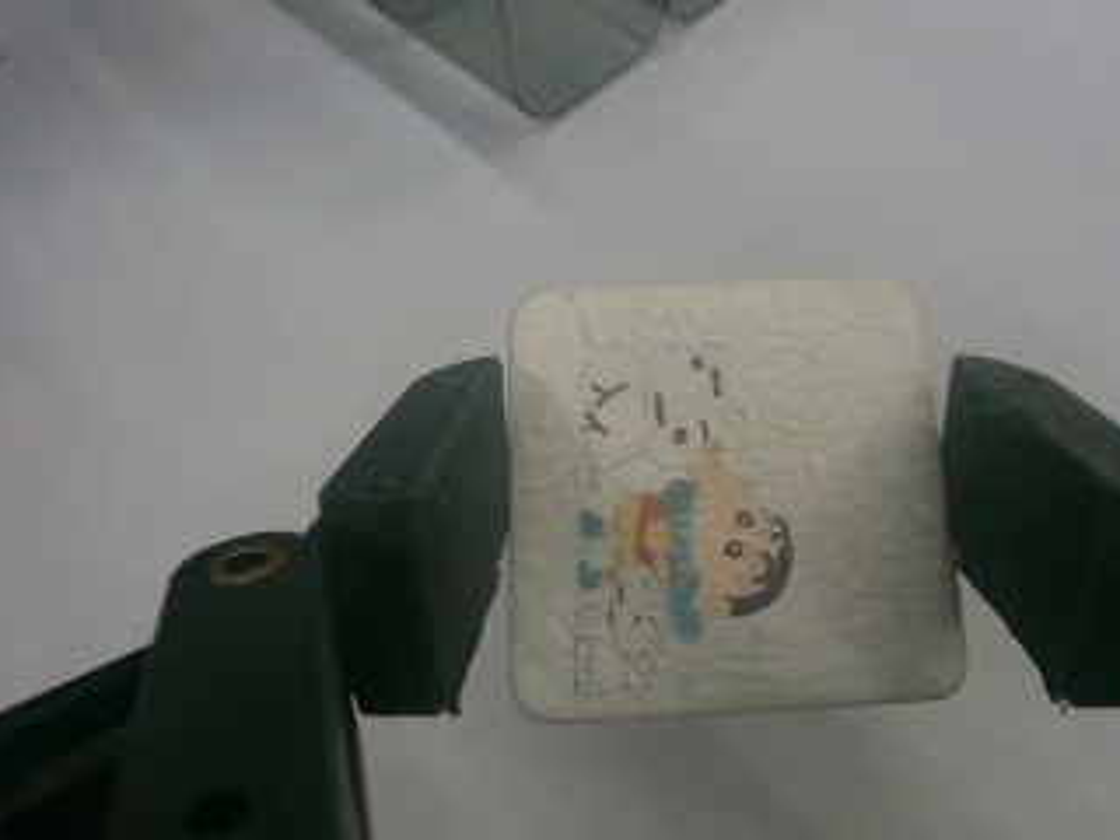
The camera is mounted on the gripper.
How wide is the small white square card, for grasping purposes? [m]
About 0.050 m.
